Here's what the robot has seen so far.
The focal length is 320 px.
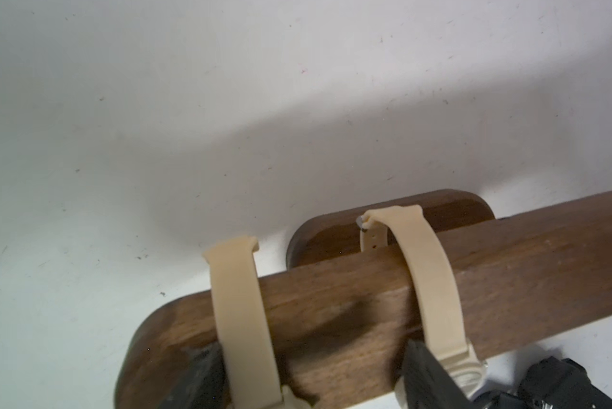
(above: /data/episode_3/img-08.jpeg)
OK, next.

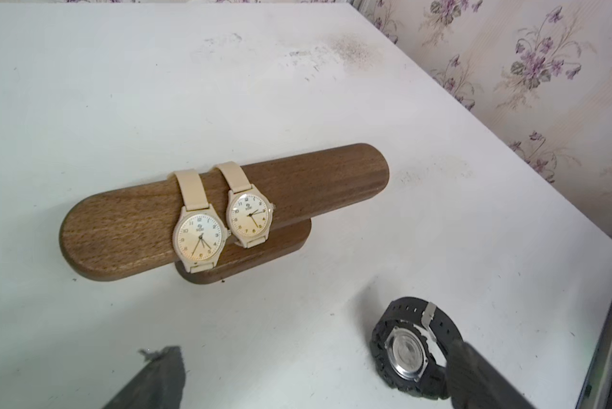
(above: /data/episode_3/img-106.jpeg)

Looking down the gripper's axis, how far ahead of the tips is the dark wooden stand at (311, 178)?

0.176 m

